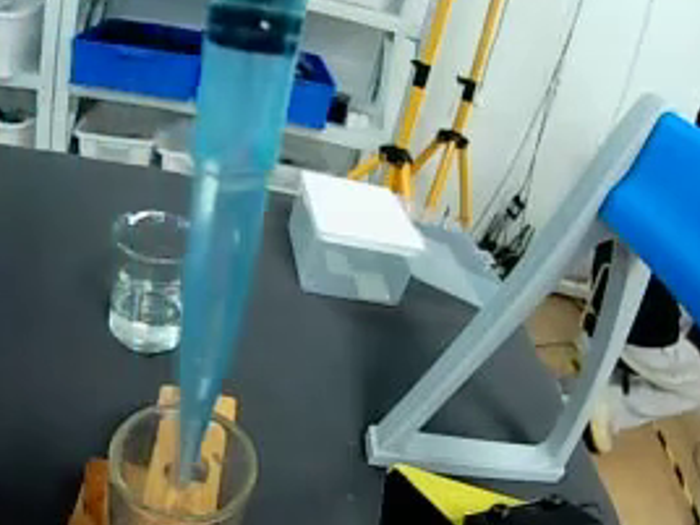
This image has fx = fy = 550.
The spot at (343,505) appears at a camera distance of 12.4 inches.
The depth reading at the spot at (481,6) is 83.5 inches.
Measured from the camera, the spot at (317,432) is 14.1 inches away.
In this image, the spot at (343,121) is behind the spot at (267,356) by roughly 58.5 inches.
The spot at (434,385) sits 12.9 inches from the camera.
